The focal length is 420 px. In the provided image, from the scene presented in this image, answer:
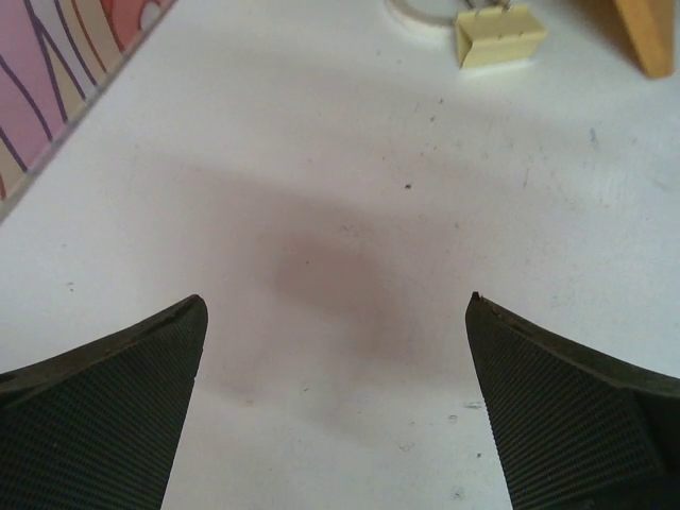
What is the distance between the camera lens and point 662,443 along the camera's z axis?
0.06 m

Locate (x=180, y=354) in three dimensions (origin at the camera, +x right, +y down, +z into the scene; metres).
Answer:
(-0.048, 0.030, 0.125)

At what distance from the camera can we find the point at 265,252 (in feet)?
0.74

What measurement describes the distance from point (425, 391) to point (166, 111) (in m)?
0.23

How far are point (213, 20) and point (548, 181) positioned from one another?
0.834 feet

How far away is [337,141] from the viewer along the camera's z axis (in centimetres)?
25.6

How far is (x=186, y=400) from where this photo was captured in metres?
0.13

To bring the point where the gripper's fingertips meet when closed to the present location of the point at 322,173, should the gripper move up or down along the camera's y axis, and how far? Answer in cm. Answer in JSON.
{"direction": "up", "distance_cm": 6.6}

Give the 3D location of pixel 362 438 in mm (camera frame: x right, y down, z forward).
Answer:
(10, 84, 191)

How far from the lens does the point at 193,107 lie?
0.874 ft

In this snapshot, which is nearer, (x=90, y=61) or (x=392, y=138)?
(x=392, y=138)

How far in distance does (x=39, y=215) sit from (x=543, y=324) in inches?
11.10

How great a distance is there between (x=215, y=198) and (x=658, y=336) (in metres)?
0.25

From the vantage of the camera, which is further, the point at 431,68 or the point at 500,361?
the point at 431,68

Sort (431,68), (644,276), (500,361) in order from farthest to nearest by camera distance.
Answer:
(431,68) → (644,276) → (500,361)

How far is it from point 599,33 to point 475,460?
300 mm

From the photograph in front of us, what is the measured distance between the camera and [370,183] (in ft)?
0.80

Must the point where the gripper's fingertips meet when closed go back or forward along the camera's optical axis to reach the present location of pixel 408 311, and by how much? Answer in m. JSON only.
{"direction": "forward", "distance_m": 0.065}

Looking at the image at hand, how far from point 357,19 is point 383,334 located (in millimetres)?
227

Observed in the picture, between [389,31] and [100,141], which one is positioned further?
[389,31]

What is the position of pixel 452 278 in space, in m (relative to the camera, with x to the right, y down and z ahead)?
(0.059, 0.013, 0.221)

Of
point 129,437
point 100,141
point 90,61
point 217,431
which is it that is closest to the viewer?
point 129,437

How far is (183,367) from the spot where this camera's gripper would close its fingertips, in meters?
0.05

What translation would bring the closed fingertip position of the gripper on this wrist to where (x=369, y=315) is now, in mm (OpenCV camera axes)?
(17, 13, 64)

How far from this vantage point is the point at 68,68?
1.014 ft

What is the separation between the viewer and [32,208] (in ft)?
0.78

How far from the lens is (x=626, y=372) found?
0.262ft
